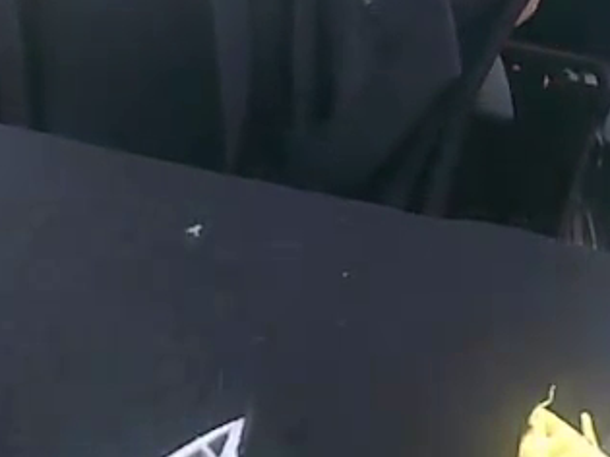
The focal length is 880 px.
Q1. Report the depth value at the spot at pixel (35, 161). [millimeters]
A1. Approximately 473 millimeters.

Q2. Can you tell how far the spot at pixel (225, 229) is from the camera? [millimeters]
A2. That's 440 millimeters.

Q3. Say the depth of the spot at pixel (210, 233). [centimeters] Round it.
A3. That's 44 centimeters.

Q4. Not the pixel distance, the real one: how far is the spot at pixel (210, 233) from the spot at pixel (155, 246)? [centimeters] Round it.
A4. Looks like 3 centimeters.

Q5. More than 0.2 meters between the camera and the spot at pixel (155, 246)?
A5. Yes

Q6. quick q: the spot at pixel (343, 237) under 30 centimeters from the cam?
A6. No

